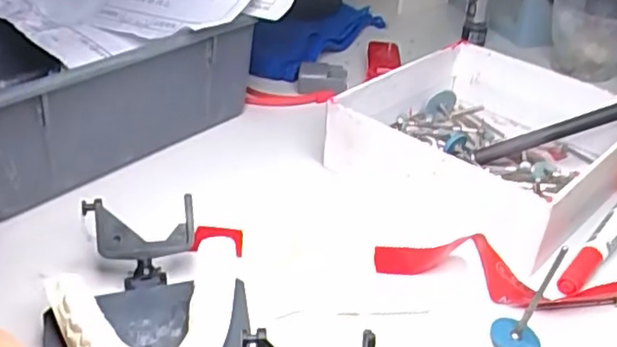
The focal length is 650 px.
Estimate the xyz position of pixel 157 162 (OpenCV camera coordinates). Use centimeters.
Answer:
(-8.3, -0.6, 36.0)

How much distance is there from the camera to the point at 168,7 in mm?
357

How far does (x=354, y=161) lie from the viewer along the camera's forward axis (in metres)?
0.33

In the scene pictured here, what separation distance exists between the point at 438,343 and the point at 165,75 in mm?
184

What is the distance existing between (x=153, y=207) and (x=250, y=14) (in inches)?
4.96

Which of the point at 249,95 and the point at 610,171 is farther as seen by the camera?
the point at 249,95

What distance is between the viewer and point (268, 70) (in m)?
0.43

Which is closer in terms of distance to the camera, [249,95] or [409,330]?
[409,330]

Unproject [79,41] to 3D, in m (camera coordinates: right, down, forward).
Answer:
(-0.121, -0.070, 0.350)

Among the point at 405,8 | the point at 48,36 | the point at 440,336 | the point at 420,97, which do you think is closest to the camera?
the point at 440,336

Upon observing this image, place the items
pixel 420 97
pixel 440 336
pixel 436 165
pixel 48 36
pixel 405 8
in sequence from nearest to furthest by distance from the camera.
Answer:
pixel 440 336 → pixel 436 165 → pixel 48 36 → pixel 420 97 → pixel 405 8

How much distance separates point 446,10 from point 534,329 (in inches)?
15.92

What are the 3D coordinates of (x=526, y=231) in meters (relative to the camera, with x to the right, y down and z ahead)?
(0.092, 0.024, 0.270)

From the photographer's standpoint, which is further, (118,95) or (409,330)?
(118,95)

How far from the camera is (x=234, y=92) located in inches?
14.97

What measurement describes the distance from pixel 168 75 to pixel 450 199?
152 millimetres

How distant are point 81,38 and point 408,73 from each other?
180 mm

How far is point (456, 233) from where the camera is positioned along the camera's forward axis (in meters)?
0.28

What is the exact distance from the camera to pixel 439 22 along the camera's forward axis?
0.59 meters

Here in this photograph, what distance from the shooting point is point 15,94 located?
0.26 meters

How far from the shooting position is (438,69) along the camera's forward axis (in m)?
0.39

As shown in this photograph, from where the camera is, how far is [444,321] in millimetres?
259

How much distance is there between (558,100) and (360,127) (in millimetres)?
129
